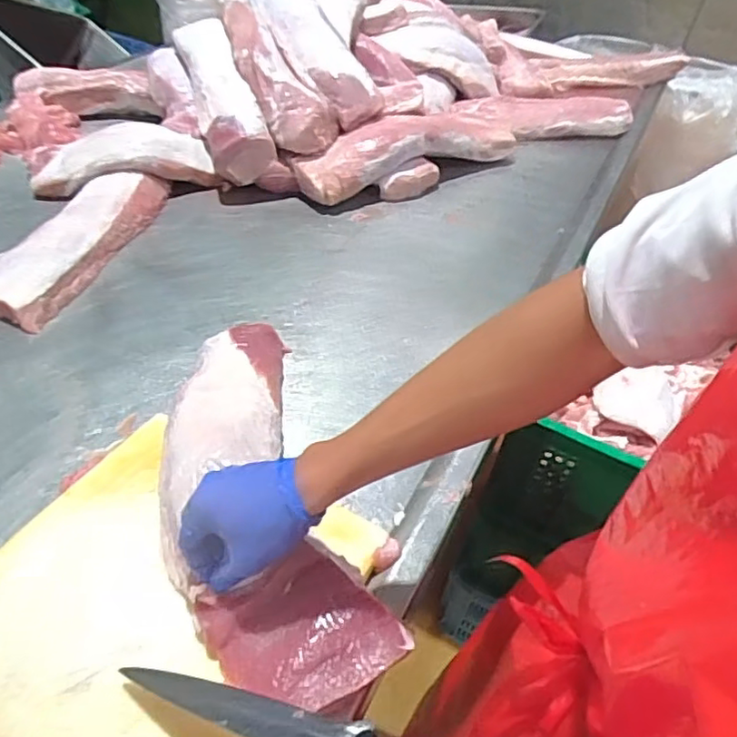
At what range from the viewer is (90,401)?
0.746 metres

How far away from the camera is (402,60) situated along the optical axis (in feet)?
4.448

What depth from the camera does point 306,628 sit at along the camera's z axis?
0.500 m

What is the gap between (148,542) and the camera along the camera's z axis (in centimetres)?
58.0

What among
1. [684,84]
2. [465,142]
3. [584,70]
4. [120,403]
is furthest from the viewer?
[684,84]

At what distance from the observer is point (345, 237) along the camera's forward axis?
3.464 feet

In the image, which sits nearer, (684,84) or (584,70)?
(584,70)

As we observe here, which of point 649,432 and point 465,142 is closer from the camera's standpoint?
point 649,432

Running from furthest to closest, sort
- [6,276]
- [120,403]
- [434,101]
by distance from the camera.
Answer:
[434,101] → [6,276] → [120,403]

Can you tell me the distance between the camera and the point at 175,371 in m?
0.792

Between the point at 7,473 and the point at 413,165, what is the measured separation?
843 mm

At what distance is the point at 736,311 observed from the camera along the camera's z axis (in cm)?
31.3

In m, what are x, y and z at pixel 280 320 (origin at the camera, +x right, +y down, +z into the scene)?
(-0.126, -0.068, 0.872)

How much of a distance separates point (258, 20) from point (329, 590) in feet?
3.683

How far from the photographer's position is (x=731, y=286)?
30.1 centimetres

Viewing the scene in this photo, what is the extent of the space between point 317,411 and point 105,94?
3.199 feet

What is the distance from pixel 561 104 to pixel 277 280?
36.94 inches

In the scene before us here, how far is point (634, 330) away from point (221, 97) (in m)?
0.988

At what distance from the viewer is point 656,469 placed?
31.8cm

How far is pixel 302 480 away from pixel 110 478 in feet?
0.930

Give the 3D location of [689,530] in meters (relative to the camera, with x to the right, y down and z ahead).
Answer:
(0.147, 0.074, 0.281)

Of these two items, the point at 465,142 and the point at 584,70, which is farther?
the point at 584,70

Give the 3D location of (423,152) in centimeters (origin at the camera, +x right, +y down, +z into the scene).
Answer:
(10.5, -41.1, 116.5)
